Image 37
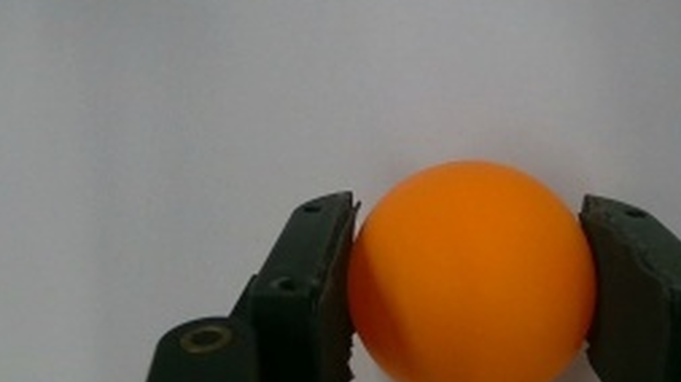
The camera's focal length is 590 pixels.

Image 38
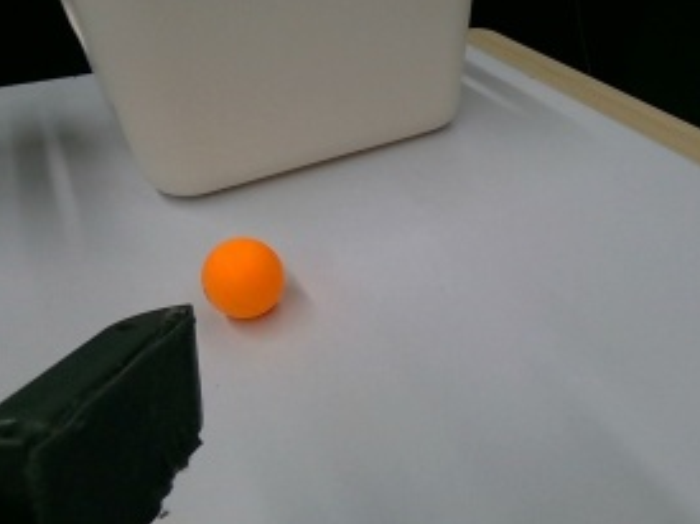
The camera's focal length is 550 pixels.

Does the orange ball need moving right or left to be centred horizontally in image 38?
right
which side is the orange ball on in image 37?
right
